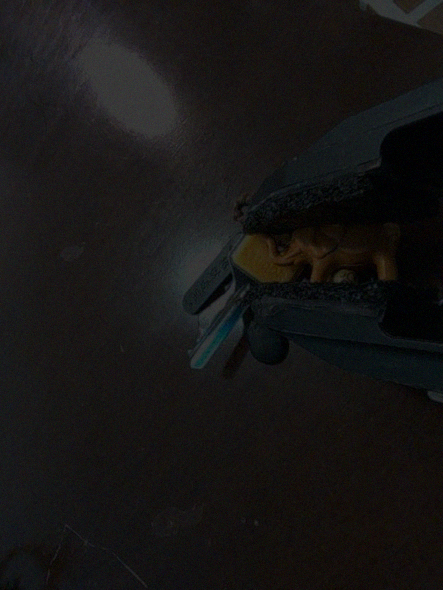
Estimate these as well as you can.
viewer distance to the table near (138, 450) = 0.143 m
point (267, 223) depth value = 0.096 m
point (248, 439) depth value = 0.122 m
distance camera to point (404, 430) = 0.101 m
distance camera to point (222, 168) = 0.141 m
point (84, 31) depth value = 0.208 m
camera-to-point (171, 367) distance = 0.140 m
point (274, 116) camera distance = 0.132 m
